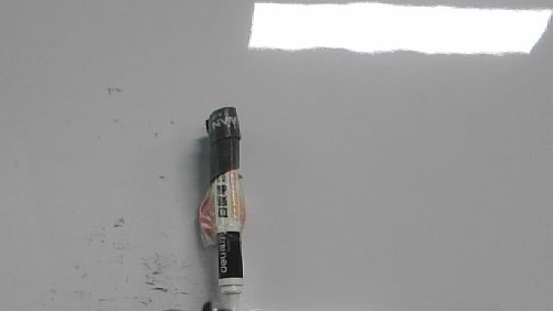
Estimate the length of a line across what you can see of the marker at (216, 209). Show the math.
Physical size ≈ 2.8 cm
Edge pixels: (201, 209), (244, 209)
Apparent size = 244 − 201 = 43 px
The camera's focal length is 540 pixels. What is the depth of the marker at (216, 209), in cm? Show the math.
Distance from the camera = focal length × physical size / apparent size = 540 × 2.8 / 43 = 35.2 cm
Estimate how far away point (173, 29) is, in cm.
37.6
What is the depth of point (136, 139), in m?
0.36
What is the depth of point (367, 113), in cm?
36.9
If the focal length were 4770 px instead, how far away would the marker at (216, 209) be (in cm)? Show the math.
Distance from the camera = focal length × physical size / apparent size = 4770 × 2.8 / 43 = 310.6 cm
